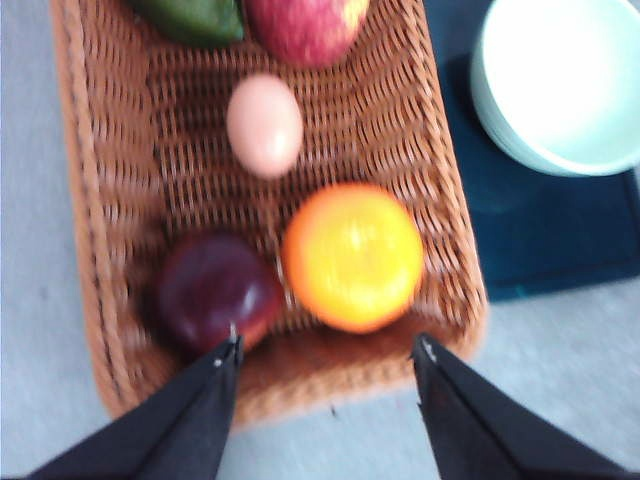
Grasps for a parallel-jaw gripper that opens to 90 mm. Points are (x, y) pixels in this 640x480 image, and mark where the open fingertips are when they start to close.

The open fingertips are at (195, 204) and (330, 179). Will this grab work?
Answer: No

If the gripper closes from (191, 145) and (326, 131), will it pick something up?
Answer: Yes

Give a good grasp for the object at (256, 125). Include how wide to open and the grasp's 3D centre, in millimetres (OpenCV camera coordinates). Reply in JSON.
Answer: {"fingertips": [[208, 133], [312, 141]], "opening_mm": 63, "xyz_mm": [-44, -62, 279]}

